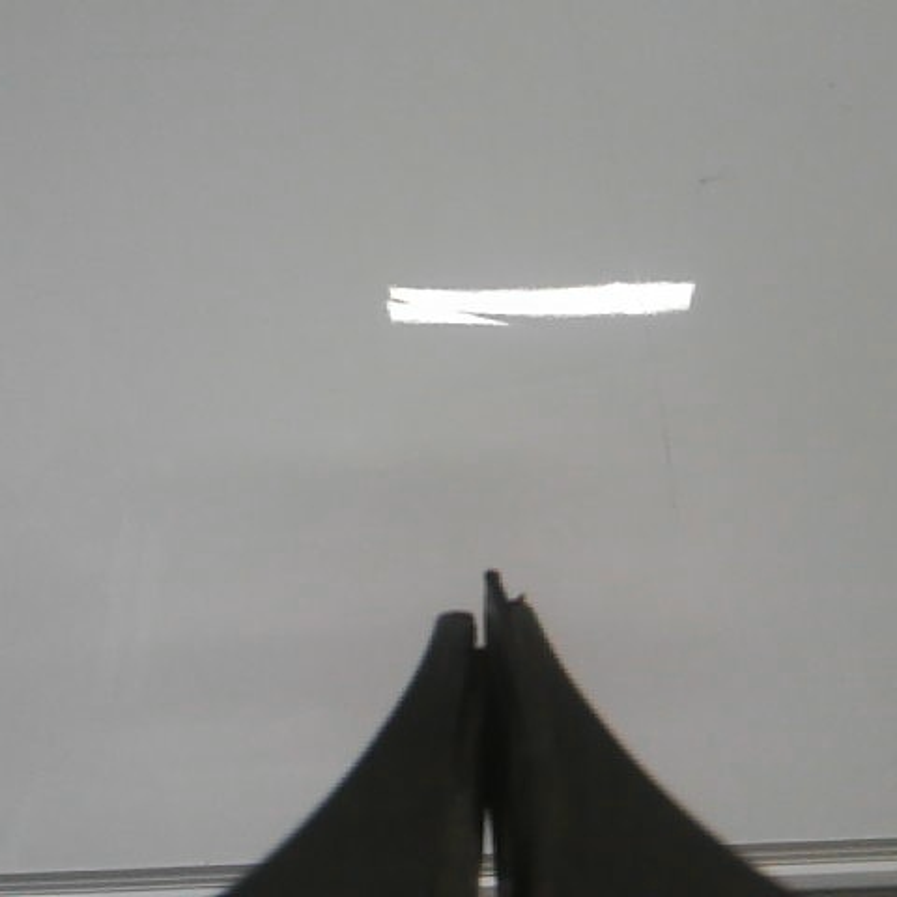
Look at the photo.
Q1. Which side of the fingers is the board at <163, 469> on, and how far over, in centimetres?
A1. 11.9 centimetres to the left

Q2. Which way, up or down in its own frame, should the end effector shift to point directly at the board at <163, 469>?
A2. down

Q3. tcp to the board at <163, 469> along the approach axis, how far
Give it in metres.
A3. 0.215 metres

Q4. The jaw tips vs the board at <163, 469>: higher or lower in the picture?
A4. lower

